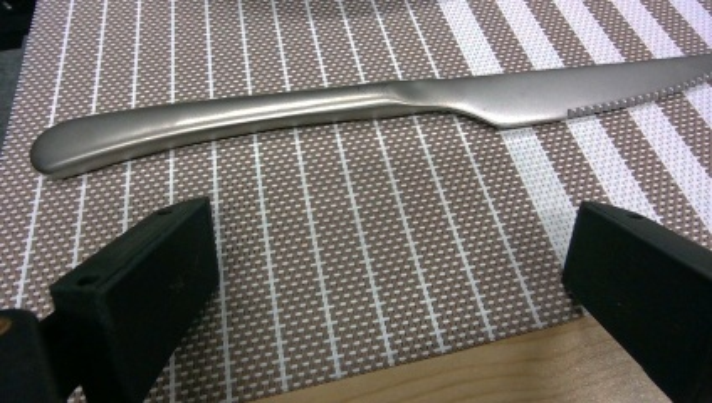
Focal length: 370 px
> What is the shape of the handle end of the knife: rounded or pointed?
The handle end of the knife is rounded.
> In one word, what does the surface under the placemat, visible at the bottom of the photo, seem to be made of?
Wood
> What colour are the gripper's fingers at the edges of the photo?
The gripper's fingers are black.
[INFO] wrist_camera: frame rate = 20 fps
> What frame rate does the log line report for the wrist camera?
The log line reports a frame rate of 20 fps.
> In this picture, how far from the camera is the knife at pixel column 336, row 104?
about 11.4 centimetres
